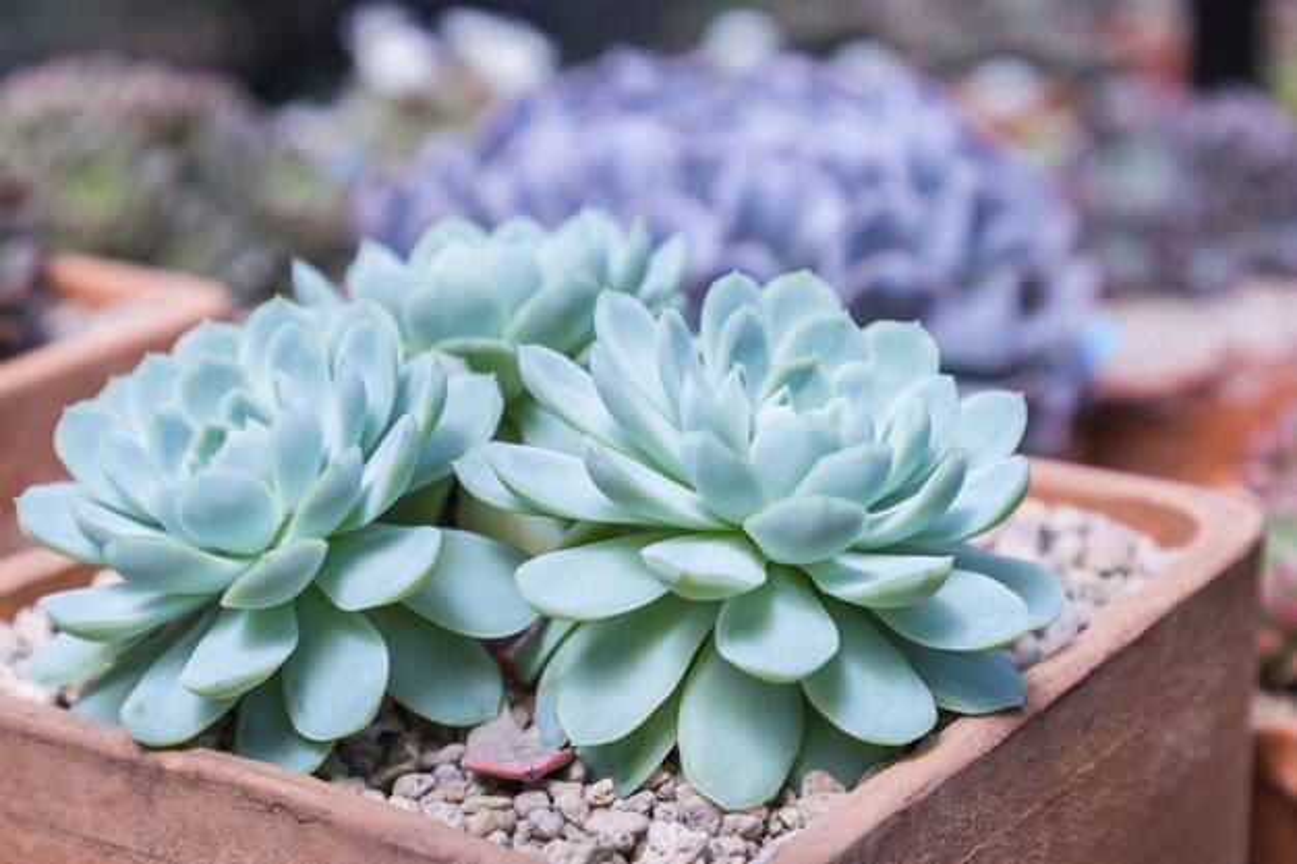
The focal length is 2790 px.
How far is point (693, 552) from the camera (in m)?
0.505
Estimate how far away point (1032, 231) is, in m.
0.867
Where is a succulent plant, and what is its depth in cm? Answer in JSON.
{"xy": [792, 202], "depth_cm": 83.5}
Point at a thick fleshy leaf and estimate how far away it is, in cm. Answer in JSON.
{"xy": [736, 732], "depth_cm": 51.1}
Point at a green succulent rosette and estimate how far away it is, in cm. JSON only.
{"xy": [763, 539], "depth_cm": 50.4}
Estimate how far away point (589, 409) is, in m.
0.534
